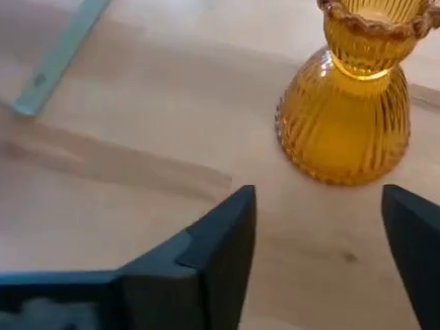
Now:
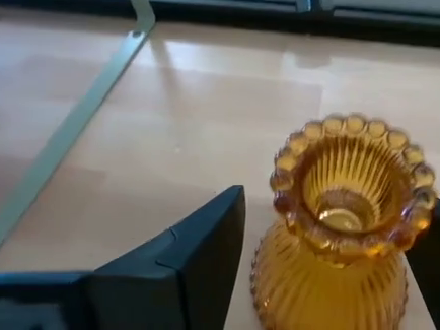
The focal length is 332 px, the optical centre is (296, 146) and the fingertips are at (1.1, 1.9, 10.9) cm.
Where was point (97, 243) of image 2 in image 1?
[148, 90]
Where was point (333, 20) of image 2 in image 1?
out of view
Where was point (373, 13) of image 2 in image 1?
out of view
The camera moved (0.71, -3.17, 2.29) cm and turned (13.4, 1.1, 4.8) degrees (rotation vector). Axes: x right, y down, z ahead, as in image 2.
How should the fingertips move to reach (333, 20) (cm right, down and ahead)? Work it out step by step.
Same point in image 1: out of view, so can't triangulate
Estimated depth ~ 24.5 cm
Right of the camera = (x - centre x) * depth / focal length = (333 - 296) * 24.5 / 332 = 2.7 cm
Down from the camera = (y - centre y) * depth / focal length = (20 - 146) * 24.5 / 332 = -9.3 cm
Offset = (right, down, depth) - fingertips = (2.7, -9.3, 24.5) - (1.1, 1.9, 10.9) = (1.6, -11.2, 13.6) cm
Is that point where the fingertips would close? no
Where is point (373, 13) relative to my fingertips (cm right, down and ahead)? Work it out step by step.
Same point in image 1: out of view, so can't triangulate
Estimated depth ~ 24.4 cm
Right of the camera = (x - centre x) * depth / focal length = (373 - 296) * 24.4 / 332 = 5.7 cm
Down from the camera = (y - centre y) * depth / focal length = (13 - 146) * 24.4 / 332 = -9.8 cm
Offset = (right, down, depth) - fingertips = (5.7, -9.8, 24.4) - (1.1, 1.9, 10.9) = (4.6, -11.7, 13.5) cm
Is that point where the fingertips would close? no
